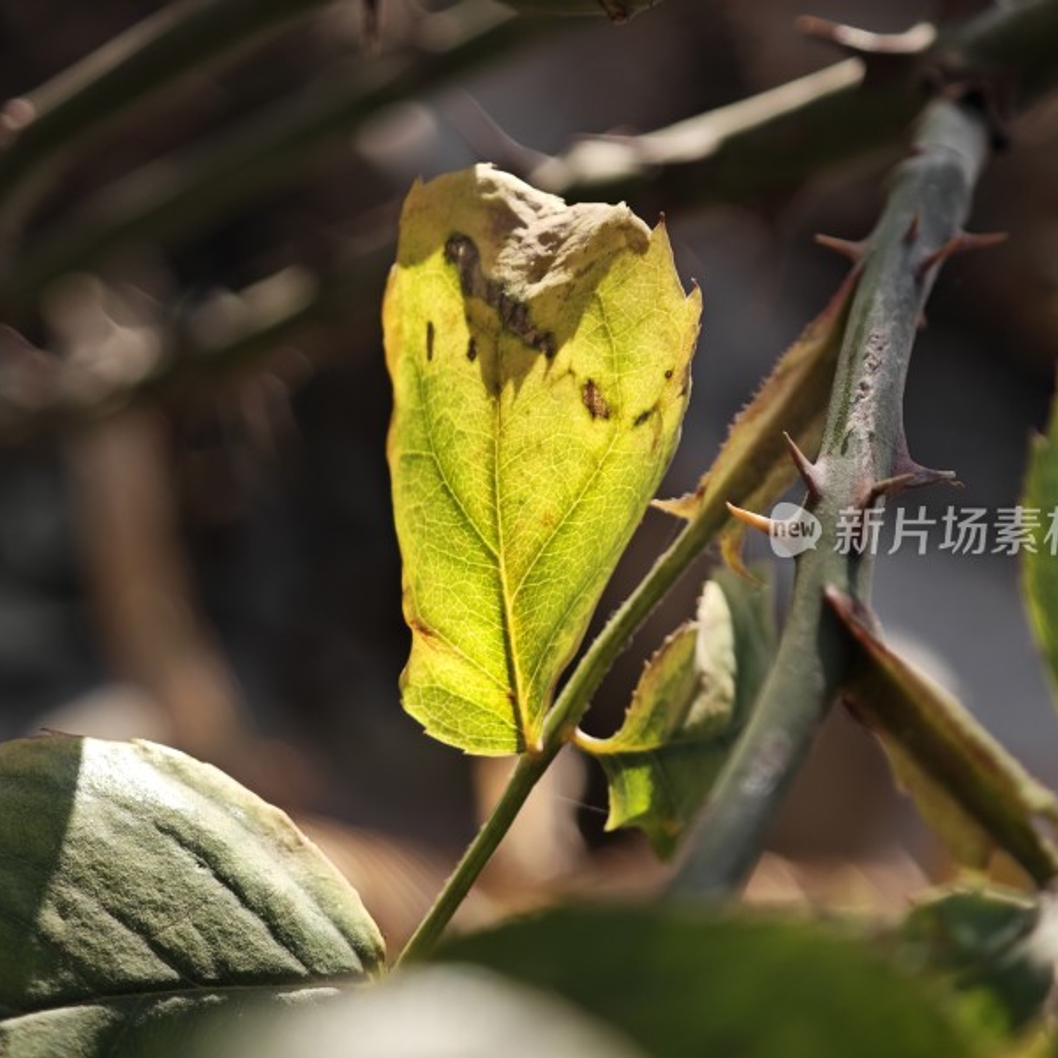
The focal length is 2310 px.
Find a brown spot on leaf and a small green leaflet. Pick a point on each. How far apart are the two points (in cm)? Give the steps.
Brown spot on leaf: at (496, 295), depth: about 11.6 cm
Small green leaflet: at (521, 436), depth: about 11.6 cm
Difference across the image: about 0.7 cm
Depth difference = 11.6 - 11.6 = 0.0 cm
Total distance = sqrt(difference across the image^2 + depth difference^2) = sqrt(0.7^2 + 0.0^2) = 0.7 cm
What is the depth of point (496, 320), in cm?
11.6
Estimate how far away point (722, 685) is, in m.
0.129
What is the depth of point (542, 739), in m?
0.118
